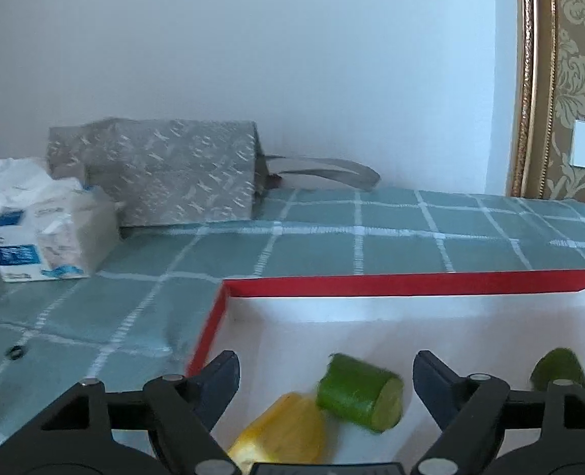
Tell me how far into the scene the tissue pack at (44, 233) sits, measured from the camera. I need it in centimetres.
32.0
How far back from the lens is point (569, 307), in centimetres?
25.2
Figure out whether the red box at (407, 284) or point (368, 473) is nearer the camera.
point (368, 473)
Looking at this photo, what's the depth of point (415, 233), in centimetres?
40.7
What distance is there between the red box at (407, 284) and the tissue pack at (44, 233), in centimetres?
33.7
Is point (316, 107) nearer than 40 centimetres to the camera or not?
No.
